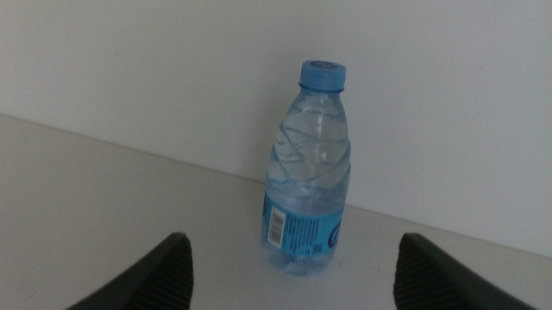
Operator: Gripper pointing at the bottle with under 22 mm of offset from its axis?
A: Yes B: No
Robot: B
